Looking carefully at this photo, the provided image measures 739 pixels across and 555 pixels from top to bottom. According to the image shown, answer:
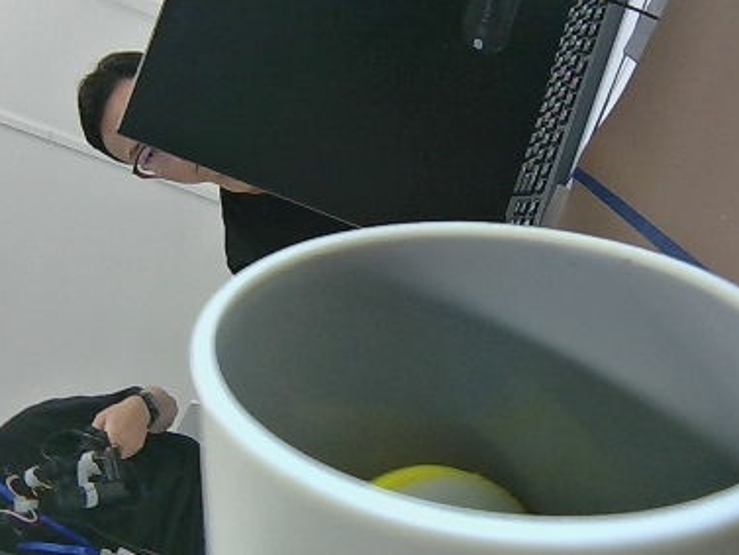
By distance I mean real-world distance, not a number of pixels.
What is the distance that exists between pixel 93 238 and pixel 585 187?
2.128m

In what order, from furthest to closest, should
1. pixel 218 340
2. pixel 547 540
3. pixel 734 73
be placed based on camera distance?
pixel 734 73 → pixel 218 340 → pixel 547 540

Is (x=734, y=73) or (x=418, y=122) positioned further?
(x=418, y=122)

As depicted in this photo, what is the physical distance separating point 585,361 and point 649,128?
53.1 centimetres

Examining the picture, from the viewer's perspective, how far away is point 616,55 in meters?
0.938

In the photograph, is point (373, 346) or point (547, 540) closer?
point (547, 540)

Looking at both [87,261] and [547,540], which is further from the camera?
[87,261]

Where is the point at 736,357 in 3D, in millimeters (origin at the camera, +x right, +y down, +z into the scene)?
(53, 12, 129)

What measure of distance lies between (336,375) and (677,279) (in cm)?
5.5

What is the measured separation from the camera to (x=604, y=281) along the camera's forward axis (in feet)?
0.465

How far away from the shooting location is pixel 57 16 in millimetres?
2399

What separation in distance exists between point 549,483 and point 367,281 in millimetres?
48

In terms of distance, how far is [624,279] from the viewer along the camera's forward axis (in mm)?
140

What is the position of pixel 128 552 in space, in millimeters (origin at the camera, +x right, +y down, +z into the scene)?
(-487, 555, 1850)

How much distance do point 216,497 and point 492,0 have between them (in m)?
0.706

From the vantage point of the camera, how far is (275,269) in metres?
0.131

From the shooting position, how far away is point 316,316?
14.0cm

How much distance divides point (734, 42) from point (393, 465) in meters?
0.506

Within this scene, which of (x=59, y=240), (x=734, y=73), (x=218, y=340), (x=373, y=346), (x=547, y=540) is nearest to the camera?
(x=547, y=540)

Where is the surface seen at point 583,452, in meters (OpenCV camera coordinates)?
(0.036, 0.029, 0.150)

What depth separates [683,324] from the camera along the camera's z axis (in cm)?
13.6

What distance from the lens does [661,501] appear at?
0.143 meters

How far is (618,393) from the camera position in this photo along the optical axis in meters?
0.145
